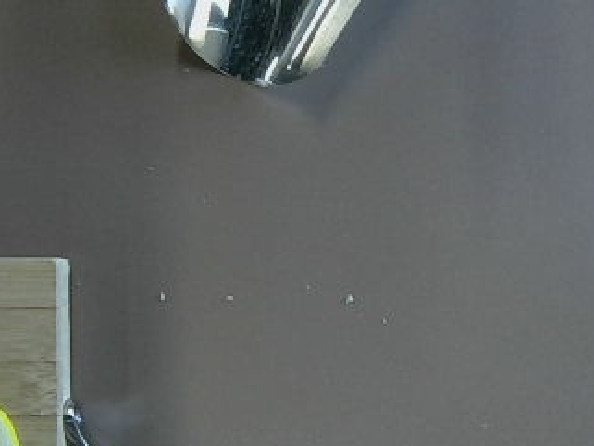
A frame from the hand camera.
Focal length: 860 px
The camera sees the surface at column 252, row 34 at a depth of 36 centimeters.
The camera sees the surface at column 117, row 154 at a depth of 37 centimeters.
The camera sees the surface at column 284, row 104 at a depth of 37 centimeters.
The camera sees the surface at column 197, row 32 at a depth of 36 centimeters.
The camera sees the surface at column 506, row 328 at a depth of 37 centimeters.
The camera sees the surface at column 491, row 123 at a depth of 37 centimeters.
